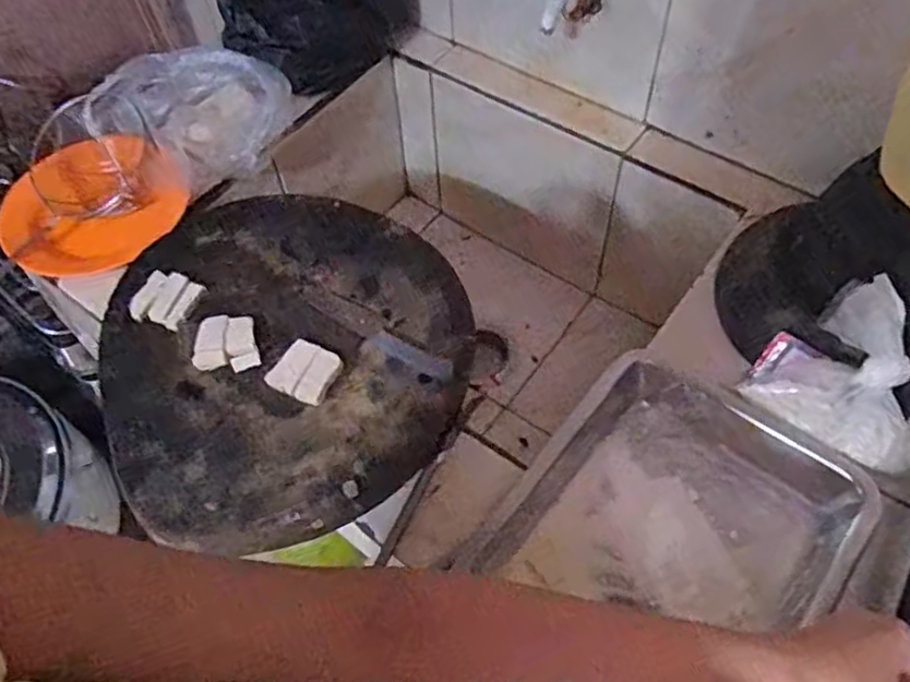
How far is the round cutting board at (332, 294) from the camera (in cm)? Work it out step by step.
Opposite edges: (99, 339), (476, 339)
Real size ≈ 35.9 cm
Size in the image = 476 - 99 = 377 px
Focal length ≈ 720 px
Depth = focal length × real size / size in the image = 720 × 35.9 / 377 = 68.6 cm
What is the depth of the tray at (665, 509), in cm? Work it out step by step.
Opposite edges: (533, 462), (844, 594)
Real size ≈ 27.7 cm
Size in the image = √((844 - 533)² + (594 - 462)²) = 338 px
Depth = focal length × real size / size in the image = 720 × 27.7 / 338 = 59.0 cm
